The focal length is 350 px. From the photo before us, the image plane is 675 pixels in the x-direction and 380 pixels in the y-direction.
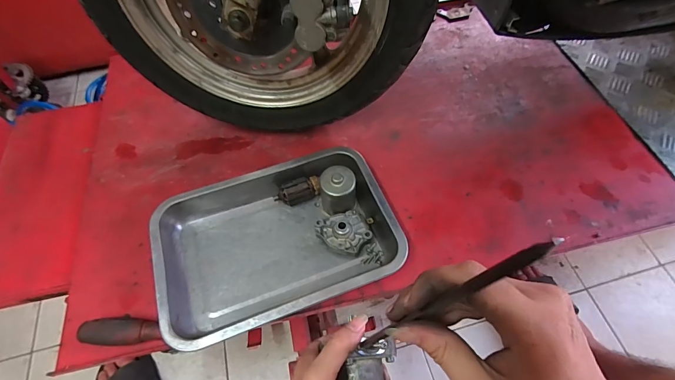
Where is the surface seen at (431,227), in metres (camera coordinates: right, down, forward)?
(0.138, 0.055, 0.508)

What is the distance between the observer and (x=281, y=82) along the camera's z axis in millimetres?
534

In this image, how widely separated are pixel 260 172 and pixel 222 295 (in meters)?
0.178

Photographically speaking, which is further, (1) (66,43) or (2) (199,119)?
(1) (66,43)

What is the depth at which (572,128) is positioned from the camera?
1.946 ft

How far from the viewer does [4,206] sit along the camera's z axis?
0.553 m

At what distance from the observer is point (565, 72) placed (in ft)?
2.167

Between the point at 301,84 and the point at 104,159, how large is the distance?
0.363 m

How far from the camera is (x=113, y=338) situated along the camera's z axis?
1.350 feet

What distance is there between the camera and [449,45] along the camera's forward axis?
0.709m

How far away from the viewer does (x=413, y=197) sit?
21.08 inches

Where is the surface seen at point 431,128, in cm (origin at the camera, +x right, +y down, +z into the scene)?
(16.3, -10.7, 60.3)

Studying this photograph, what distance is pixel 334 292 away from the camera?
41.6 centimetres

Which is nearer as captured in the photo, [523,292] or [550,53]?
[523,292]

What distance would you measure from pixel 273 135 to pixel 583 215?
1.633ft

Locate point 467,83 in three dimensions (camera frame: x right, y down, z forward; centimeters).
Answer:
(24.5, -20.1, 65.5)

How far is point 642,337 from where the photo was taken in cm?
71.6

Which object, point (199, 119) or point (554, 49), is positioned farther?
point (554, 49)

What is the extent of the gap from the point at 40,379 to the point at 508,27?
1068 millimetres

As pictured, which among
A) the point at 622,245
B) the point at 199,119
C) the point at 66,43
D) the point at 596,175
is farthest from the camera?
the point at 66,43

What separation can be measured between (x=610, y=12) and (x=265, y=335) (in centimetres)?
76.6

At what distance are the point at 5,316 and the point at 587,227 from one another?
117.7 cm

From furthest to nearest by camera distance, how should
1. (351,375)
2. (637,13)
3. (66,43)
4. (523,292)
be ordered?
(66,43) > (637,13) > (351,375) > (523,292)
